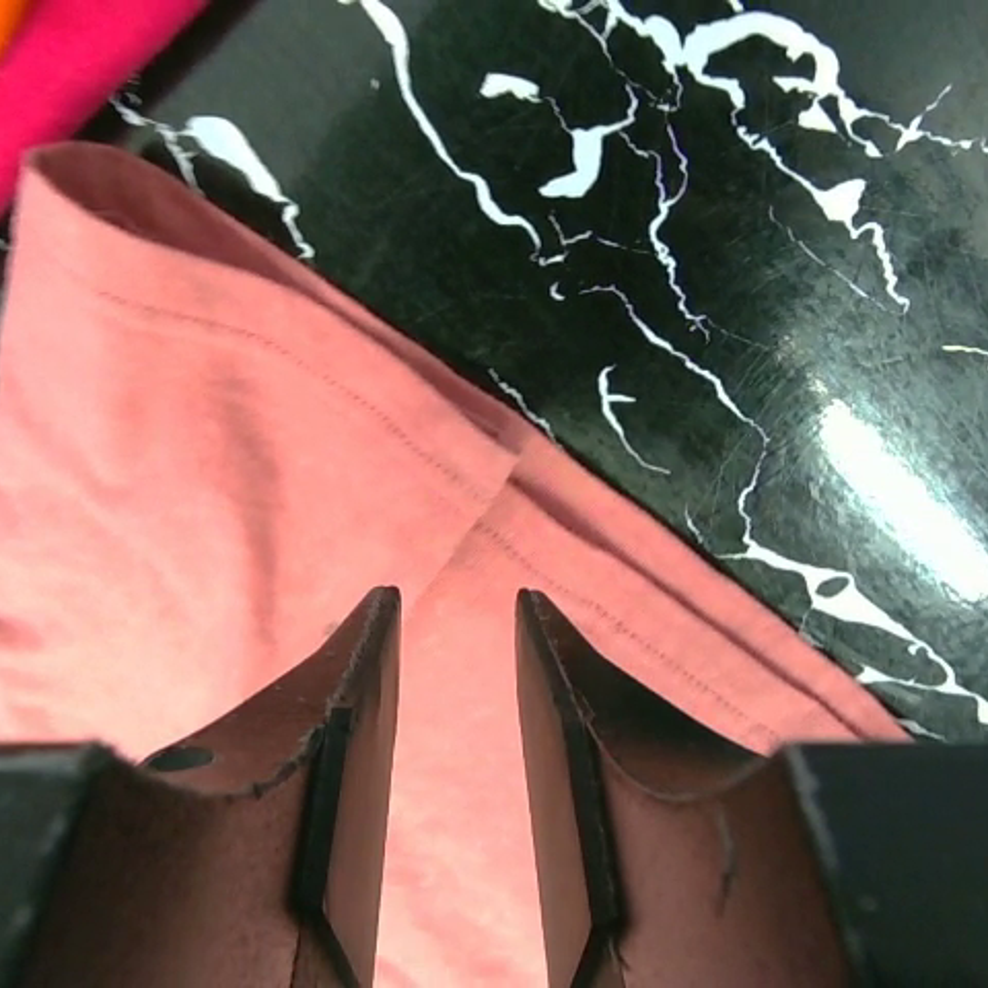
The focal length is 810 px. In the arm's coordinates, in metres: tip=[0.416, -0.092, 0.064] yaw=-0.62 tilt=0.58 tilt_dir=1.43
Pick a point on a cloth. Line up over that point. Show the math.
Cloth: pixel (221, 453)
Spot straight below the gripper: (516, 516)
Offset right in the image ≈ -0.070 m
Offset up in the image ≈ 0.014 m
Image right, in the arm's axes = (cos(yaw), sin(yaw)) = (cos(-0.62), sin(-0.62)) = (0.814, -0.581)
Image up, in the arm's axes = (-sin(yaw), cos(yaw)) = (0.581, 0.814)
Move = offset right × image right + offset up × image up = -0.070 × (0.814, -0.581) + 0.014 × (0.581, 0.814) = (-0.049, 0.052) m
New position = tip + move = (0.416, -0.092) + (-0.049, 0.052) = (0.367, -0.040) m
Distance to move = √((-0.049)² + 0.052²) = 0.071 m
Lined up before the move (within 0.02 m)? 0.071 ≥ 0.02, so no
